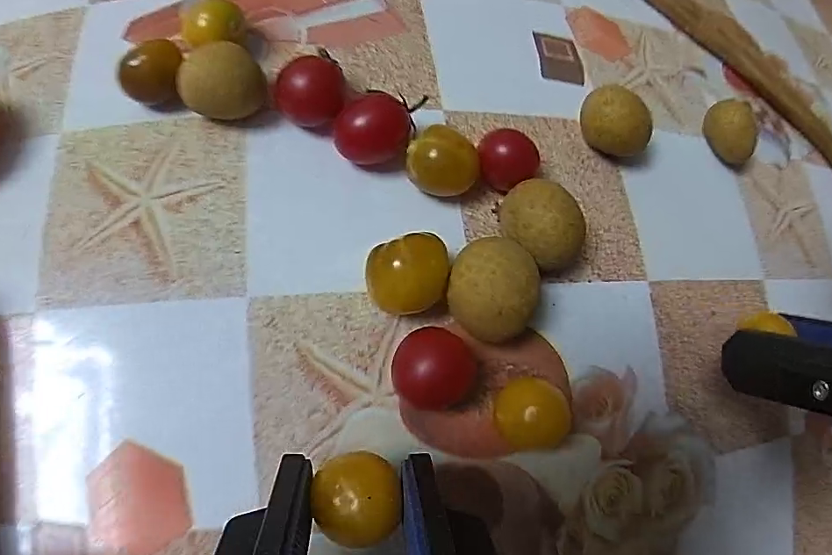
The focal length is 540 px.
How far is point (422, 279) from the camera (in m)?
0.140
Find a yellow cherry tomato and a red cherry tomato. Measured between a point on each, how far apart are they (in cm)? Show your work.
Yellow cherry tomato: pixel (358, 497), depth ≈ 10.9 cm
Red cherry tomato: pixel (433, 366), depth ≈ 13.5 cm
Gap in the image plane ≈ 3.2 cm
Depth gap = 13.5 − 10.9 = 2.6 cm
Straight-line distance = √(gap in the image plane² + depth gap²) = √(3.2² + 2.6²) = 4.1 cm
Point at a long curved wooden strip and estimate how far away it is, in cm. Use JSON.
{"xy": [747, 57], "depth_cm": 19.6}
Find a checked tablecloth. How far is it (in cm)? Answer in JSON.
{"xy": [139, 338], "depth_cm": 14.6}
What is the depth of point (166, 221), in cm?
15.5
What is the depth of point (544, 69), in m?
0.184
